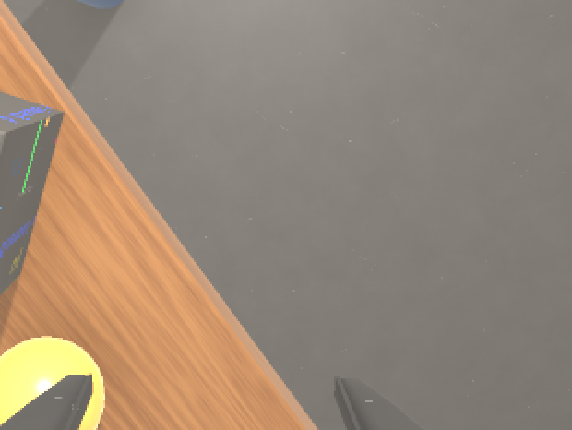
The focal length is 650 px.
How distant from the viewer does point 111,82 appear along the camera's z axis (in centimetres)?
103.8

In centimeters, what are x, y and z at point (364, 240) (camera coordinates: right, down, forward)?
(13.0, 4.3, 114.3)

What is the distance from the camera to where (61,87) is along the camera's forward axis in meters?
0.31

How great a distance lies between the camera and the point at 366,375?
1.20 metres

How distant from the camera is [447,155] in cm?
112.1

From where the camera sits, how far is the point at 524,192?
1.15 meters

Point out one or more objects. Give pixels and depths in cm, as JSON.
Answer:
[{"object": "ball", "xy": [32, 377], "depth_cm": 27.8}]

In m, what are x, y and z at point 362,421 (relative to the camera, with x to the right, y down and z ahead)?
(0.013, 0.036, 0.119)

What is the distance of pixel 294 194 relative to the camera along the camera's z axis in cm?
111.2

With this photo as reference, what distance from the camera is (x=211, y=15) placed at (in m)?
1.03

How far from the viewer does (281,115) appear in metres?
1.08
